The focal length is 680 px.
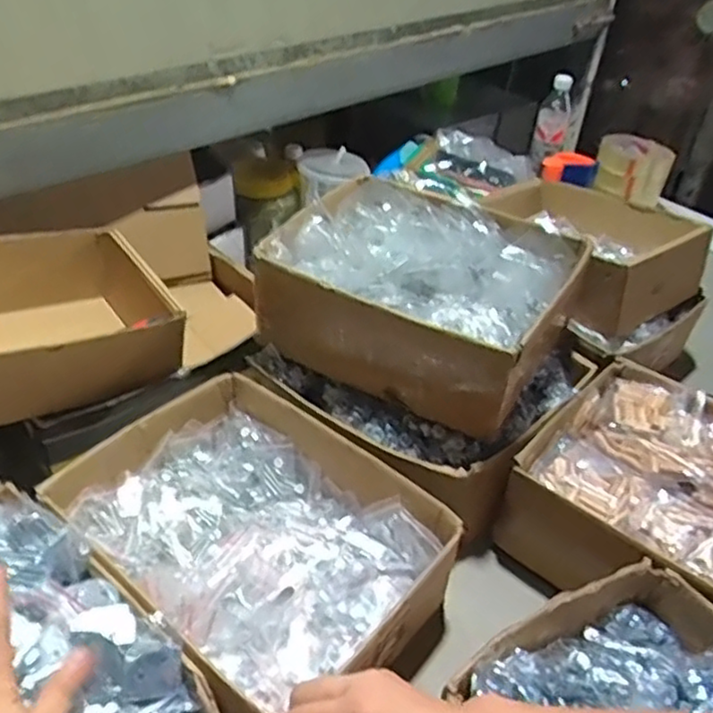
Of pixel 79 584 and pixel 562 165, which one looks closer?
pixel 79 584

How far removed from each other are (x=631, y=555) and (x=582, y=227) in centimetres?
66.1

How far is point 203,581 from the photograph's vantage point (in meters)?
0.611

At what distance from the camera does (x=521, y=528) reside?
0.721m

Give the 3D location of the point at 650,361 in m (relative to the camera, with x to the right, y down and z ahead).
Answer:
(0.403, 0.007, 0.938)

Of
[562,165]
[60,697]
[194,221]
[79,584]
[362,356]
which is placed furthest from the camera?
[562,165]

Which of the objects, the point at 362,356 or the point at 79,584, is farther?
the point at 362,356

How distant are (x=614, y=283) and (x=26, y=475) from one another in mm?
732

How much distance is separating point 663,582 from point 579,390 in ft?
0.791

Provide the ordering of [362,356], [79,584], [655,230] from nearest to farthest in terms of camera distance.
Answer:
[79,584], [362,356], [655,230]

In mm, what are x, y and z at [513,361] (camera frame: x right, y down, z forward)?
(147, 5, 640)

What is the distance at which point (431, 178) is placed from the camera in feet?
3.916

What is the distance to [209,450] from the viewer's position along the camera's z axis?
0.758 metres

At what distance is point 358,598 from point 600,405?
1.204 ft

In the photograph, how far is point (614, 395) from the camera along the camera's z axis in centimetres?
81.6

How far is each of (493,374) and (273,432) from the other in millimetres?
251

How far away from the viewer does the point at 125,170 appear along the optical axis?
2.816 ft

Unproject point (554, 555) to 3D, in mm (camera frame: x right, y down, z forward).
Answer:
(206, 207, 710)

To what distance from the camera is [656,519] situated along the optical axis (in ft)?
2.263

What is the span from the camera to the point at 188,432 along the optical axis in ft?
2.462

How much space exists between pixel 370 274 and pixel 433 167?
52.9cm

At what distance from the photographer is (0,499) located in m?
0.618
